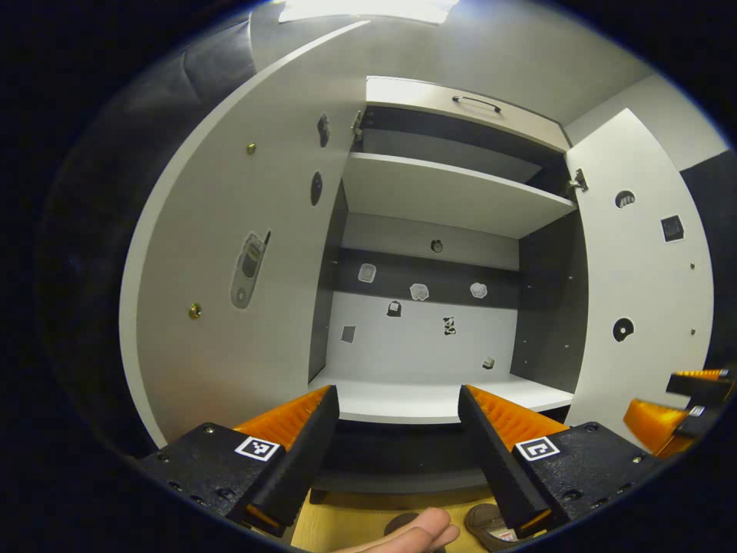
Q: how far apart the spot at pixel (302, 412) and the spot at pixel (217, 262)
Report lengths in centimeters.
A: 9.7 centimeters
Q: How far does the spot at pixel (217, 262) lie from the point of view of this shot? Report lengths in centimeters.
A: 10.4 centimeters
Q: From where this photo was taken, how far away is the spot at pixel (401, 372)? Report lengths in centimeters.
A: 55.9 centimeters
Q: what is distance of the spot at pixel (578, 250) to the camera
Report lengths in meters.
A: 0.349 meters
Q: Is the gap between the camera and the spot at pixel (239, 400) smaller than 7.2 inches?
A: yes
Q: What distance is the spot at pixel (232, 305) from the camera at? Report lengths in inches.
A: 4.8 inches
